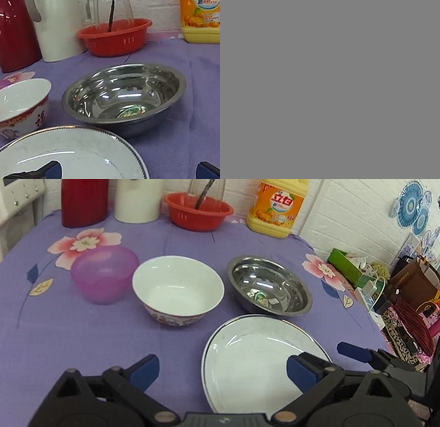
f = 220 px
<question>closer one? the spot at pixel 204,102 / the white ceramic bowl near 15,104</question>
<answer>the spot at pixel 204,102</answer>
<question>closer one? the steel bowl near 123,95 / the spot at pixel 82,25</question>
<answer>the steel bowl near 123,95</answer>
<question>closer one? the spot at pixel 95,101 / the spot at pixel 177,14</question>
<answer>the spot at pixel 95,101</answer>
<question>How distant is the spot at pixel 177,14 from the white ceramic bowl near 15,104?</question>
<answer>48.5 cm</answer>
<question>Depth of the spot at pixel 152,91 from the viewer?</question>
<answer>27.9 cm</answer>
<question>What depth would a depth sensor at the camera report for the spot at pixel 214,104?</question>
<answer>26.3 cm</answer>
